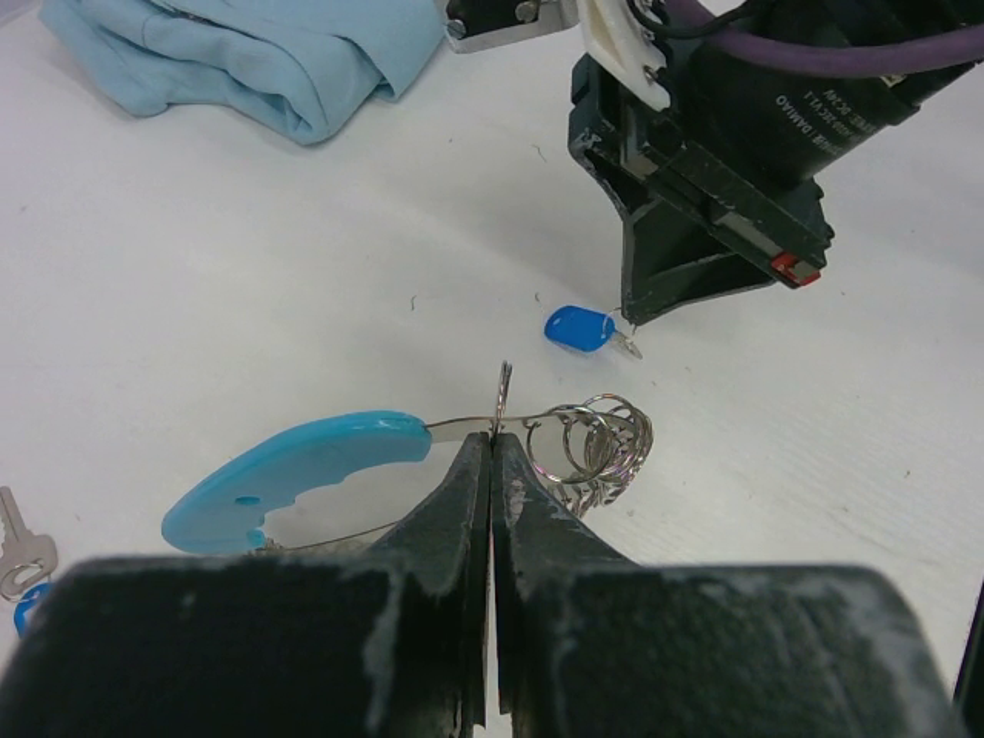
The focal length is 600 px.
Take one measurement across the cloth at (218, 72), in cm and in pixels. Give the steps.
Real size ~ 21.0 cm
Endpoints: (88, 72), (418, 72)
Size in the image = 418 - 88 = 330 px
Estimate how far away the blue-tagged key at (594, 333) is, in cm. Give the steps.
Real size ~ 2.0 cm
Endpoints: (590, 351), (600, 313)
Size in the image = sqrt((600 - 590)**2 + (351 - 313)**2) = 39 px
Distance from the camera = focal length * real size / size in the image = 600 * 2.0 / 39 = 30.8 cm
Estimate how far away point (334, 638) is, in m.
0.031
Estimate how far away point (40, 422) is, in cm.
29.5
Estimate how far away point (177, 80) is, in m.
0.381
